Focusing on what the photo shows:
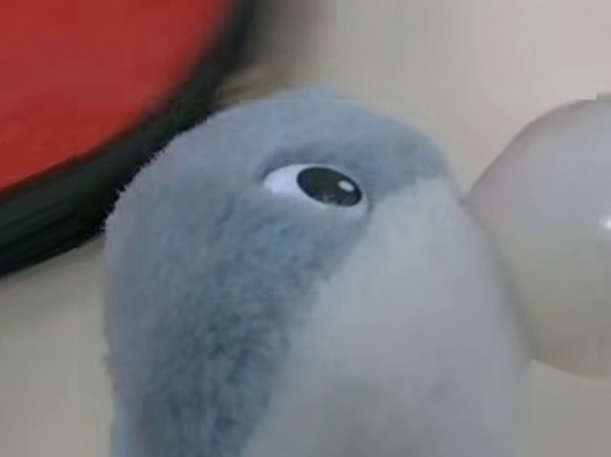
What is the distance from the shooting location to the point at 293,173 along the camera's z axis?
7.6cm

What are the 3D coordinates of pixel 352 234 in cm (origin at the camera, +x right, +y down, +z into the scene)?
(0.4, 0.1, 6.9)

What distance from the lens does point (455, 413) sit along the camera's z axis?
0.207ft

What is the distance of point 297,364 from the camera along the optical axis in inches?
2.41

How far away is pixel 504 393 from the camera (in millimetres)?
68

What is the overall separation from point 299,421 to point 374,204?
2.2 centimetres

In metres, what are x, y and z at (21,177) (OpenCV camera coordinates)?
(-0.050, -0.009, 0.137)

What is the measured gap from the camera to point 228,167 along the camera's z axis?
0.252 feet

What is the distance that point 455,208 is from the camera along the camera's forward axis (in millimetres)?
79

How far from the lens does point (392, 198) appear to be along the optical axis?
74 millimetres

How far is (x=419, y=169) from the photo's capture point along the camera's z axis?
0.262ft

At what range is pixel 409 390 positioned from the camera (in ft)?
0.201

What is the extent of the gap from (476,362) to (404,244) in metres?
0.011

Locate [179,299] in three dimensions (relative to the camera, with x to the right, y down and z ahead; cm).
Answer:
(-1.1, 0.6, 6.8)
